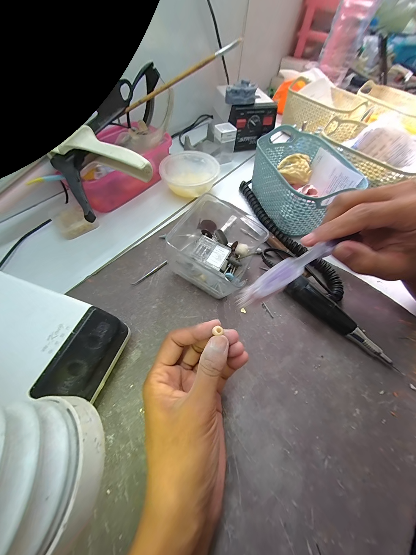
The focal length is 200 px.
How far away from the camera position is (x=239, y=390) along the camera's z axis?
205 millimetres

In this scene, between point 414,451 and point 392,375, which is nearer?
point 414,451

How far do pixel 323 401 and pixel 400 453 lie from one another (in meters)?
0.073

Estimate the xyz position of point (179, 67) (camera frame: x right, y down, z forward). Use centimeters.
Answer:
(-9.1, -66.7, 63.0)

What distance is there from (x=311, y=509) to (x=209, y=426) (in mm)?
127

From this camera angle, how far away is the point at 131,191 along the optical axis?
34.3cm

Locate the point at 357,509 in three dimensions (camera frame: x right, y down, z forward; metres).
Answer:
(0.123, 0.192, 0.164)

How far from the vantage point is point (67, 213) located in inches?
12.04

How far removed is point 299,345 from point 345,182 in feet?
0.828

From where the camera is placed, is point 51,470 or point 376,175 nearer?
point 51,470

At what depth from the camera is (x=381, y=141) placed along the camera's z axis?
14.30 inches

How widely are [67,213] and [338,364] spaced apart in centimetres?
42.2

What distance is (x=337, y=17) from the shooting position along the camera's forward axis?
47.1 centimetres

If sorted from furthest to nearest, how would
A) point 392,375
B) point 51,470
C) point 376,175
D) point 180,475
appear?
point 376,175 > point 392,375 > point 180,475 > point 51,470

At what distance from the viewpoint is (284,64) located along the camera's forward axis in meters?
0.624

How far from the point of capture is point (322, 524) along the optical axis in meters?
0.159

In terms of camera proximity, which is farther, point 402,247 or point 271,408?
point 271,408

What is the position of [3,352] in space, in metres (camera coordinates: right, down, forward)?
(-0.155, 0.057, 0.150)

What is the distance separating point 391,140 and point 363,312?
12.85 inches

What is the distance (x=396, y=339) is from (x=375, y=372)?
0.058 m

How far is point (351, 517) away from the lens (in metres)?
0.162

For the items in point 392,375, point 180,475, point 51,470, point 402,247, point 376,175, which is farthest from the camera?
point 376,175

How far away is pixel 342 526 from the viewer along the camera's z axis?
15.9cm
